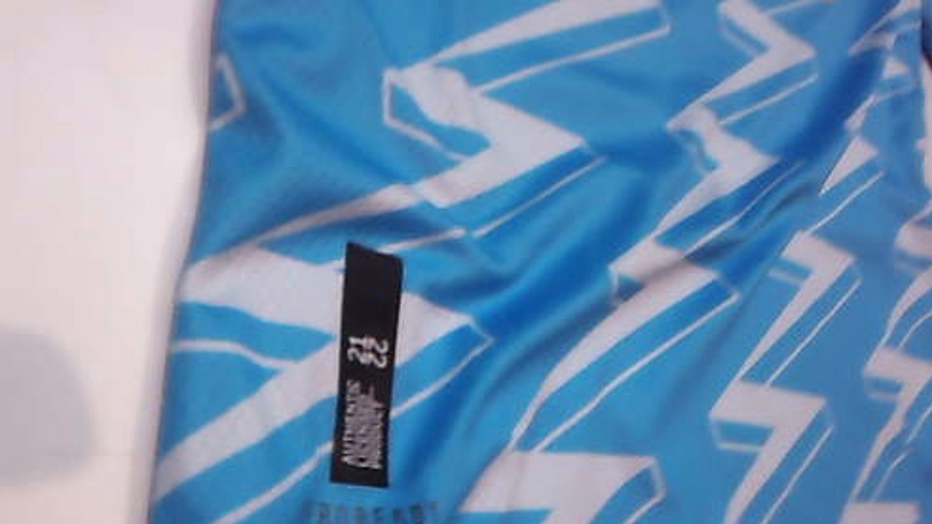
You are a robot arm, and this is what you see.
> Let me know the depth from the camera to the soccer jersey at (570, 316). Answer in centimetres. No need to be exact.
24 centimetres
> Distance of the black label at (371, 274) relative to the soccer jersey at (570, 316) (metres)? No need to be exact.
0.07 metres
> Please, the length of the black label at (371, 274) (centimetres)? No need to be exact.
5 centimetres
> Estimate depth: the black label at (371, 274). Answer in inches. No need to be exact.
8 inches
